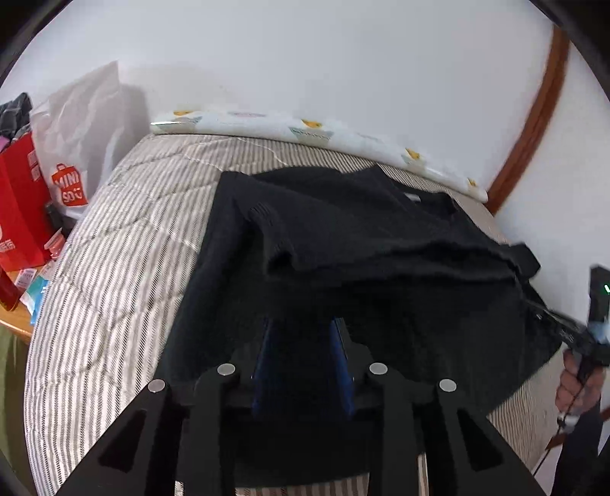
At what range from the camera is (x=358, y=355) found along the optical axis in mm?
75

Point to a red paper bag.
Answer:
[19, 214]

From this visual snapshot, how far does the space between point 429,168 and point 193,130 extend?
512 millimetres

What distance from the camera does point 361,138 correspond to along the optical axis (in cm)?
41.2

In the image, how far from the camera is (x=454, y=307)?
0.540 ft

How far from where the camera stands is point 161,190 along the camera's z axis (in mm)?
235

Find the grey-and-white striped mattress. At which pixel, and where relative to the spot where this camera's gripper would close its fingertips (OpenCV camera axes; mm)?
[114, 275], offset (-164, -25, 27)

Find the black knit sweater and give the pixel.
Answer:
[381,244]

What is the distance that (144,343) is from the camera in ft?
0.443

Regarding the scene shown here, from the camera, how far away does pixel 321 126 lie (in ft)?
1.273

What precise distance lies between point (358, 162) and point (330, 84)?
0.169 metres

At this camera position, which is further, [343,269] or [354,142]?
[354,142]

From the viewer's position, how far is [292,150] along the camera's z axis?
14.87 inches

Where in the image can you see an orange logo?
(69, 186)

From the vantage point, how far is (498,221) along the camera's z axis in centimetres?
58.7

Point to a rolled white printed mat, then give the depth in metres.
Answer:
(305, 130), 0.376 metres

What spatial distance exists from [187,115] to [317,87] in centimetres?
24.3

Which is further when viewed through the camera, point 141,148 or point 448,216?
point 448,216

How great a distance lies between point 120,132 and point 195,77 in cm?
17.1

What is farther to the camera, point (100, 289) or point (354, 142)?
point (354, 142)

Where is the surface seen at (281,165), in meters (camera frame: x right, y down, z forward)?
(-0.030, -0.150, 0.331)

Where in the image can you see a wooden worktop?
[15, 328]

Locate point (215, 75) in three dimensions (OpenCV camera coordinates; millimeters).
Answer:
(-156, -341, 299)
